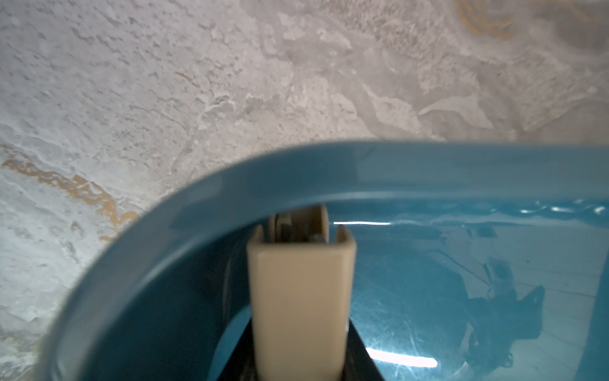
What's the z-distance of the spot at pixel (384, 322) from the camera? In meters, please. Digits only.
0.11
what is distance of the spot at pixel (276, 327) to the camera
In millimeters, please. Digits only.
61
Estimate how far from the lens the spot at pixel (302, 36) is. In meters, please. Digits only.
0.09
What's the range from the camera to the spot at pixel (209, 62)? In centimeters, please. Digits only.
9
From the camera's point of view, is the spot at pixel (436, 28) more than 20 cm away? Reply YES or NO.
NO
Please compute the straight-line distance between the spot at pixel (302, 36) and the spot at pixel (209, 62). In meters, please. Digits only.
0.04
